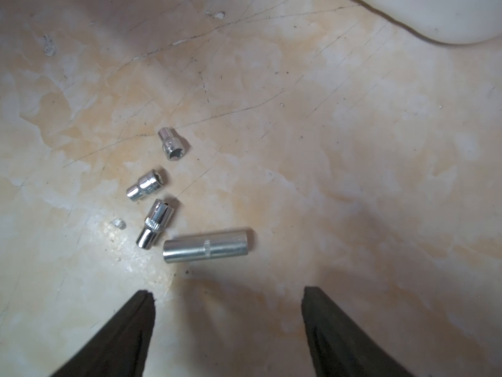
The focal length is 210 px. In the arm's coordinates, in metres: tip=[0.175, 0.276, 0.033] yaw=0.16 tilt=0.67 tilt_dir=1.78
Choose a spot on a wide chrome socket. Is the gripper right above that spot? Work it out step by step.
Wide chrome socket: at (162, 211)
Where the gripper would land: (227, 290)
Gap right in the picture ~ -0.037 m
Gap up in the picture ~ 0.041 m
Picture right, in the arm's axes = (cos(yaw), sin(yaw)) = (cos(0.16), sin(0.16)) = (0.987, 0.159)
Picture up, in the arm's axes = (-sin(yaw), cos(yaw)) = (-0.159, 0.987)
Move = gap right * picture right + gap up * picture up = -0.037 * (0.987, 0.159) + 0.041 * (-0.159, 0.987) = (-0.043, 0.035) m
Target = tip + move = (0.175, 0.276) + (-0.043, 0.035) = (0.132, 0.311) m
Length of the move = sqrt((-0.043)**2 + 0.035**2) = 0.055 m
Lined up (within 0.02 m)? 0.055 >= 0.02, so no
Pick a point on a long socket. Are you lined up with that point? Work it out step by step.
Long socket: at (220, 245)
Where the gripper would land: (227, 290)
Gap right in the picture ~ -0.004 m
Gap up in the picture ~ 0.024 m
Picture right, in the arm's axes = (cos(yaw), sin(yaw)) = (cos(0.16), sin(0.16)) = (0.987, 0.159)
Picture up, in the arm's axes = (-sin(yaw), cos(yaw)) = (-0.159, 0.987)
Move = gap right * picture right + gap up * picture up = -0.004 * (0.987, 0.159) + 0.024 * (-0.159, 0.987) = (-0.008, 0.023) m
Target = tip + move = (0.175, 0.276) + (-0.008, 0.023) = (0.167, 0.299) m
Length of the move = sqrt((-0.008)**2 + 0.023**2) = 0.024 m
Lined up (within 0.02 m)? 0.024 >= 0.02, so no
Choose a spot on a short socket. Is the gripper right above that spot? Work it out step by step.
Short socket: at (174, 150)
Where the gripper would land: (227, 290)
Gap right in the picture ~ -0.031 m
Gap up in the picture ~ 0.075 m
Picture right, in the arm's axes = (cos(yaw), sin(yaw)) = (cos(0.16), sin(0.16)) = (0.987, 0.159)
Picture up, in the arm's axes = (-sin(yaw), cos(yaw)) = (-0.159, 0.987)
Move = gap right * picture right + gap up * picture up = -0.031 * (0.987, 0.159) + 0.075 * (-0.159, 0.987) = (-0.043, 0.069) m
Target = tip + move = (0.175, 0.276) + (-0.043, 0.069) = (0.132, 0.345) m
Length of the move = sqrt((-0.043)**2 + 0.069**2) = 0.081 m
Lined up (within 0.02 m)? 0.081 >= 0.02, so no
